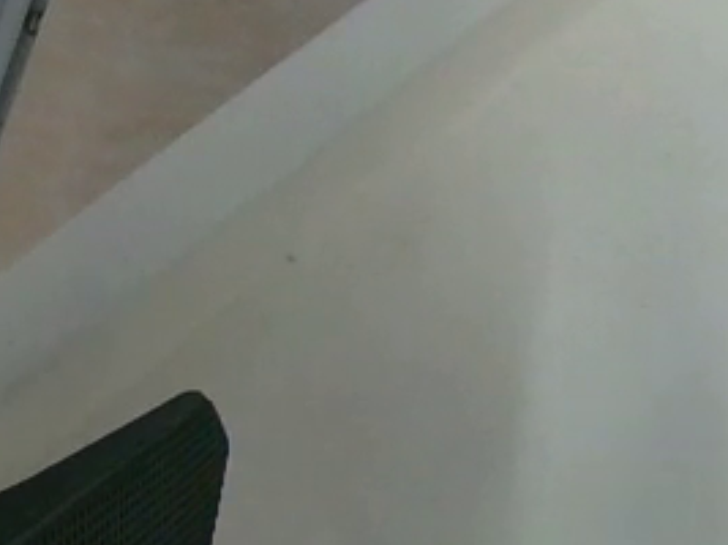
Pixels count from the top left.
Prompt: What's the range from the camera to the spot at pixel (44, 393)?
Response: about 18.2cm

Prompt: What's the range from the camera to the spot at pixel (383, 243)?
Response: about 22.0cm

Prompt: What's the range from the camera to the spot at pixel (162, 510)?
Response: about 13.1cm

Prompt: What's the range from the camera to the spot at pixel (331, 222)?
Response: about 22.0cm

